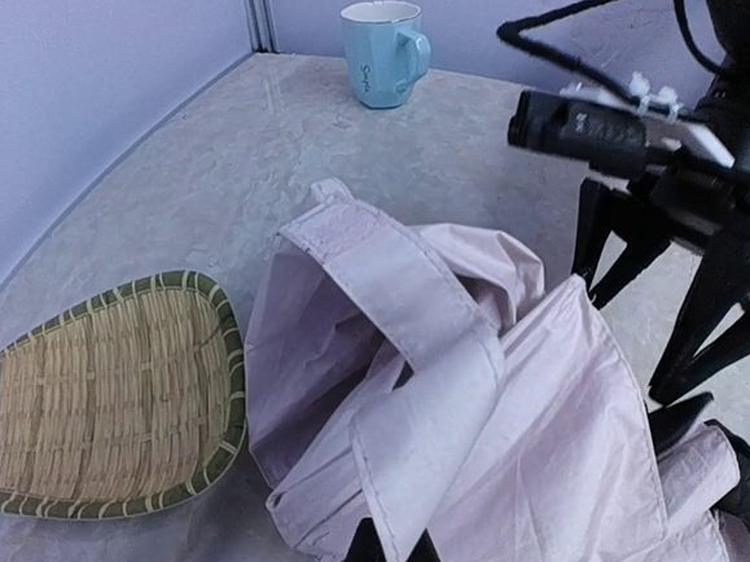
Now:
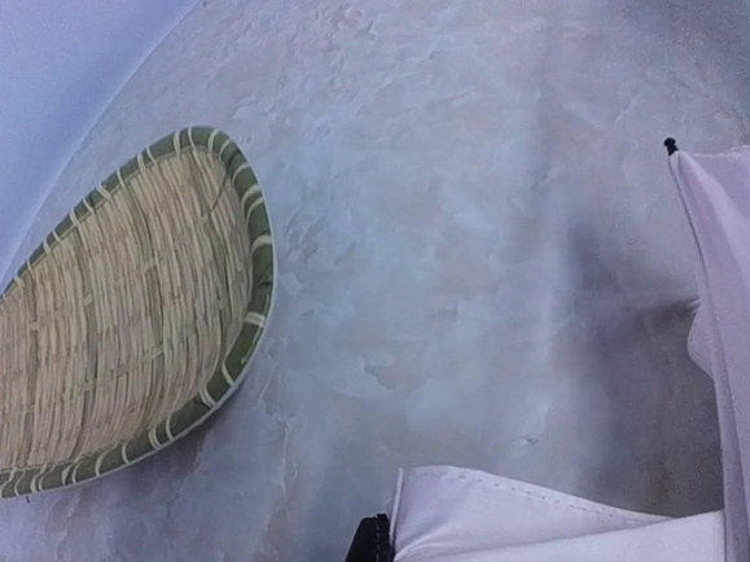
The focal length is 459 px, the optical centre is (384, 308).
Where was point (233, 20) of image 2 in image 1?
[202, 150]
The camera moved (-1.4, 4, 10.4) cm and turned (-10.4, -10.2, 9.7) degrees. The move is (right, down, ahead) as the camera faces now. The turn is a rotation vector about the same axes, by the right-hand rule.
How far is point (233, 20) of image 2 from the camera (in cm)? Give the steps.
Same point in image 1: (202, 150)
Lens distortion: too large to triangulate
Depth by eye ≈ 34.9 cm
